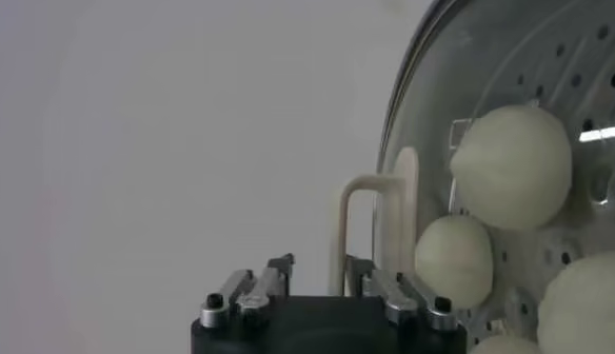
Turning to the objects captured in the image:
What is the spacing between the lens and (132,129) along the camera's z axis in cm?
53.6

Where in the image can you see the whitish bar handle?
[340, 228]

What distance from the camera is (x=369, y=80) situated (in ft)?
1.762

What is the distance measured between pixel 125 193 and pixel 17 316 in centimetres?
25.0

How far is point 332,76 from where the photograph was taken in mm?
538

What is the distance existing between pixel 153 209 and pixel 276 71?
0.287 meters

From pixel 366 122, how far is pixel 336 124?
0.155ft

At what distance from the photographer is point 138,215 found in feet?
1.749

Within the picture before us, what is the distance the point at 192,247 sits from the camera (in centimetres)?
53.1

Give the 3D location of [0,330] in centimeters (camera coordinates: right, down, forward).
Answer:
(-47.1, 23.4, 52.3)

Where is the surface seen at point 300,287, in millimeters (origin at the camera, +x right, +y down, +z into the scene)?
(-11, 168, 529)

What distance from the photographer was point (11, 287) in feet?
1.725

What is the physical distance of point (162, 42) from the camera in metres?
0.537

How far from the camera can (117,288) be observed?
0.528 m

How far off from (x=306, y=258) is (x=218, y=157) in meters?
0.207
